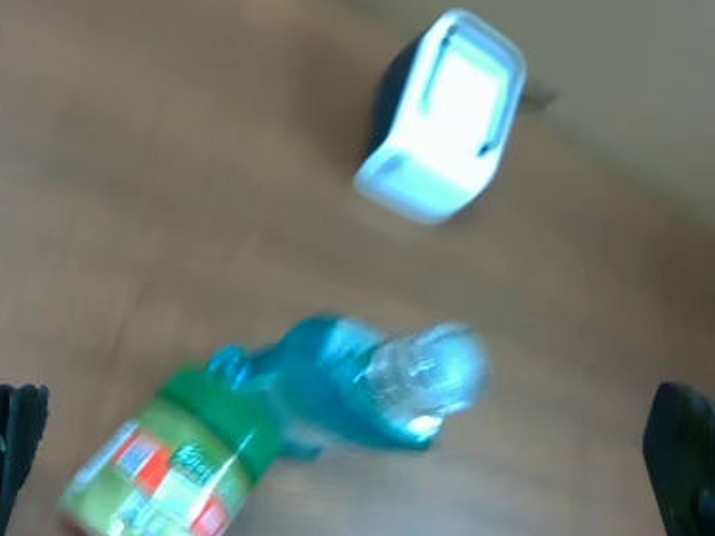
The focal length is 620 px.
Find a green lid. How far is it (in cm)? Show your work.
Pixel: (225, 409)
Endpoints: (177, 371), (275, 459)
Size in the image = sqrt((275 - 177)**2 + (459 - 371)**2) = 132 px
Physical size ~ 6.4 cm
Distance from the camera = focal length * physical size / size in the image = 620 * 6.4 / 132 = 30.1 cm
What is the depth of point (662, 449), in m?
0.091
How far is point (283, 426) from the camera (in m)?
0.300
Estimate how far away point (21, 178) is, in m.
0.336
